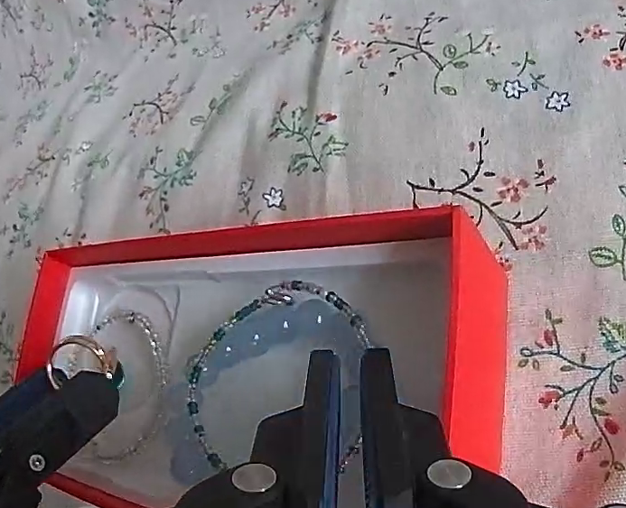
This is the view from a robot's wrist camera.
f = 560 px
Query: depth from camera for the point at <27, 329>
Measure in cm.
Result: Somewhere near 21.3 centimetres.
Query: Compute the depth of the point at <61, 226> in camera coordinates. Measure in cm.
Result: Maybe 31.3 centimetres.
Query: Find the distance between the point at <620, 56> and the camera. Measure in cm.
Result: Around 18.6 centimetres.
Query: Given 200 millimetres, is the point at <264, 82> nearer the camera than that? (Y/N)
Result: N
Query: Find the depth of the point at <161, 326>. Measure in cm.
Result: It's about 20.4 centimetres away.
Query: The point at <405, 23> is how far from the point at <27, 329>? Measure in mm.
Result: Just about 223 millimetres.
